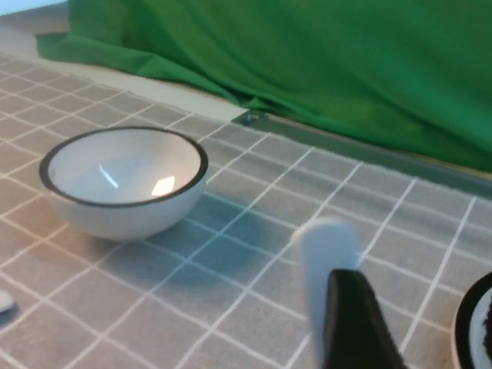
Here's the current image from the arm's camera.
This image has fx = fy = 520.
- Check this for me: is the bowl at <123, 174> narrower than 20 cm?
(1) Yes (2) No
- 1
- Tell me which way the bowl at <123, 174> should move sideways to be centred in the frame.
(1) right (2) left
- 1
